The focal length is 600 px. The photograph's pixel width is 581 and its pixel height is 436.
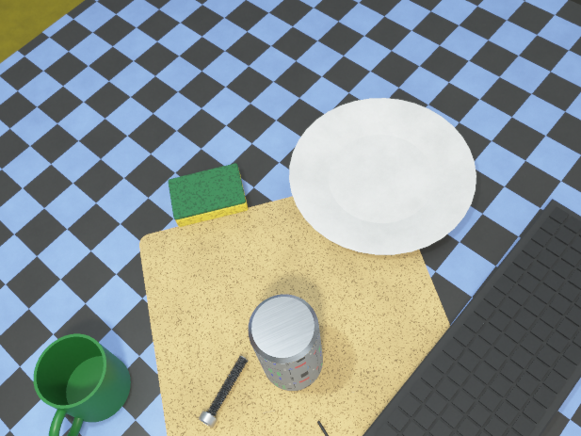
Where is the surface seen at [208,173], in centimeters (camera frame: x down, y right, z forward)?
(-5.6, -10.3, 75.5)

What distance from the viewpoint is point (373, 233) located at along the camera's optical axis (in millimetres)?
715

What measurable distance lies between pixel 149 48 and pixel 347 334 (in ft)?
1.737

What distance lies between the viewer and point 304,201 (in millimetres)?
736

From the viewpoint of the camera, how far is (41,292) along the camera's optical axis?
72.6 centimetres

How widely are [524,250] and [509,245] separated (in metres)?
0.026

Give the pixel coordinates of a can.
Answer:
(286, 341)

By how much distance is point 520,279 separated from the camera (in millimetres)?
670

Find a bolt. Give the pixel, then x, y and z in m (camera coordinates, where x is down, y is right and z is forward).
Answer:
(223,393), at (0.185, -0.071, 0.638)

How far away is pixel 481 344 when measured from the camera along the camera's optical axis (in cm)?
63.7

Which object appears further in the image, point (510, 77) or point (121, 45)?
point (121, 45)

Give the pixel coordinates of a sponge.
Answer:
(207, 195)

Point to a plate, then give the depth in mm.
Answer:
(382, 176), 758 mm

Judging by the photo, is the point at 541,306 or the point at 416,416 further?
the point at 541,306

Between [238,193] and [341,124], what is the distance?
16.9cm

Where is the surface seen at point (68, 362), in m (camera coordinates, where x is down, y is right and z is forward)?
(0.156, -0.241, 0.654)

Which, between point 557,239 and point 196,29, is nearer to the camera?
point 557,239

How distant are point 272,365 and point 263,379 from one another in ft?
0.347

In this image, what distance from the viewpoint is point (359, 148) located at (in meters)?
0.781

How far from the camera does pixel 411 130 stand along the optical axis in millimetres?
781

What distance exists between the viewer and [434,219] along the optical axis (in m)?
0.715
